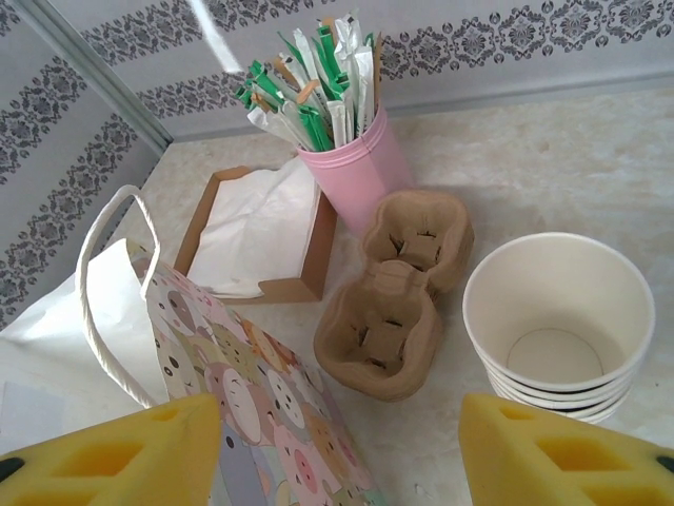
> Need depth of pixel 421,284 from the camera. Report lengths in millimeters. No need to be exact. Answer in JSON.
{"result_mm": 386}
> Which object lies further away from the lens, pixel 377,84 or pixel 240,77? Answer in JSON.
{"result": "pixel 240,77"}
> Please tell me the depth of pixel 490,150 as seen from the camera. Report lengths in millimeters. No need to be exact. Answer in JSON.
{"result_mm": 532}
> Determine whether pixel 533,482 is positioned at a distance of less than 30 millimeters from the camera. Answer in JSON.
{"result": false}
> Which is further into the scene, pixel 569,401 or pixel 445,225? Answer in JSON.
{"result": "pixel 445,225"}
